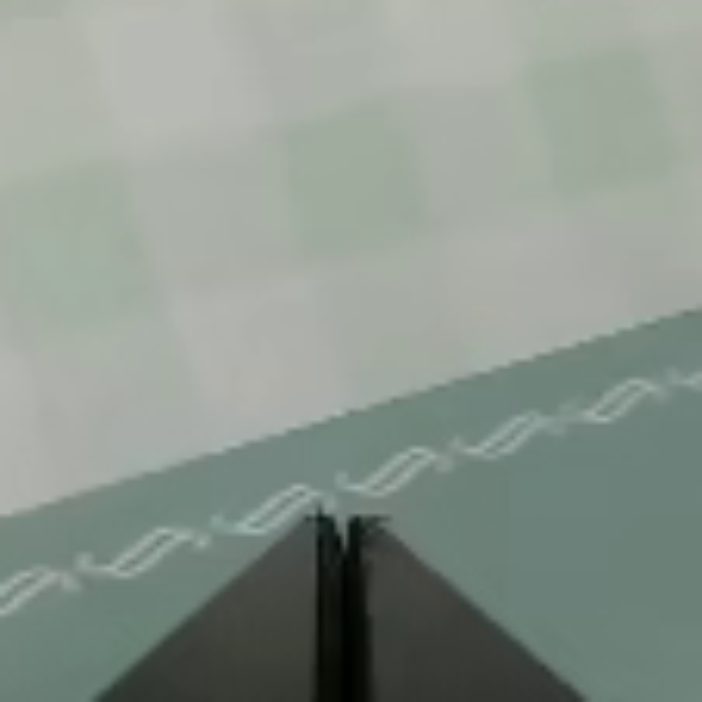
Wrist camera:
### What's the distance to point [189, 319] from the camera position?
I'd estimate 37.1cm.

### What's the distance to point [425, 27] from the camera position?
I'd estimate 39.7cm.

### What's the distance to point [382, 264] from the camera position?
I'd estimate 38.9cm.

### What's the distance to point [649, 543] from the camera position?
I'd estimate 40.9cm.

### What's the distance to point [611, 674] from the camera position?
I'd estimate 40.3cm.

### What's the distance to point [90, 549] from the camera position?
I'd estimate 35.9cm.

